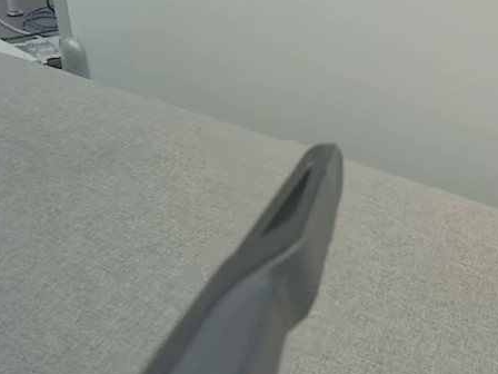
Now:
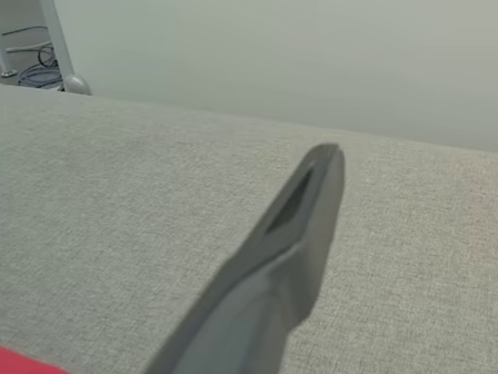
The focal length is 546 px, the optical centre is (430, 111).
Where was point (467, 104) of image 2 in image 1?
[467, 136]
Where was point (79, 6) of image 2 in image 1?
out of view
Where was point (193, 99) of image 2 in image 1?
[188, 83]
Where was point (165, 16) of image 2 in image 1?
out of view
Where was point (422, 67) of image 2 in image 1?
[427, 92]
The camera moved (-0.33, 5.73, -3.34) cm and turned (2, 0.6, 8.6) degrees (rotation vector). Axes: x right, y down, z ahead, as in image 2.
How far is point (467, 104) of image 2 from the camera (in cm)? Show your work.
Same point in image 1: (467, 136)
Lens distortion: small
With the camera's turn undone = (467, 136) rotated by (-2, -0.6, -8.6) degrees = (466, 150)
Parallax in y = 150 - 104 = 46 px
Pixels from centre = 150 - 111 = 39 px
Depth = (focal length · move down - pixels from centre · move ahead) / parallax = (546 · 5.73 - 39 · (-3.34)) / 46 = (3128.58 - (-130.26)) / 46 = 3258.84 / 46 = 70.8 cm
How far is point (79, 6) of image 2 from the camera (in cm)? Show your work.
Same point in image 1: out of view, so can't triangulate
Depth ≈ 79.6 cm
